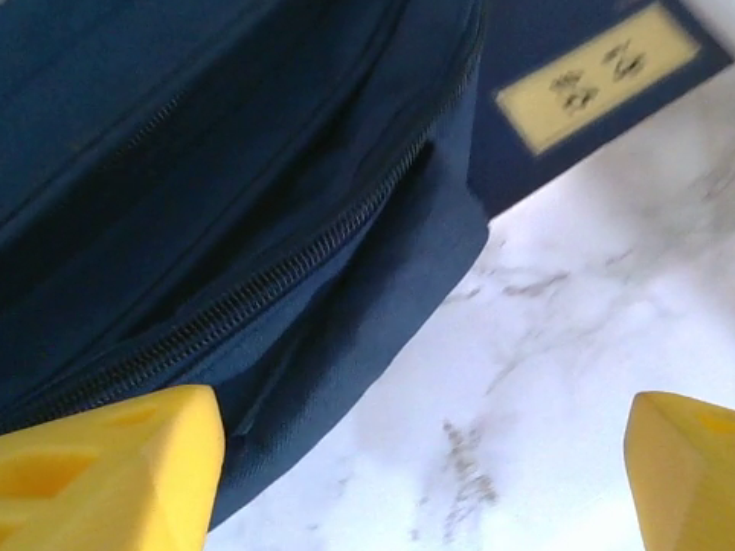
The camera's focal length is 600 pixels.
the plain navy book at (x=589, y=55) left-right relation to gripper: right
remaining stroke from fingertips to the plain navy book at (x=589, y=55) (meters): 0.20
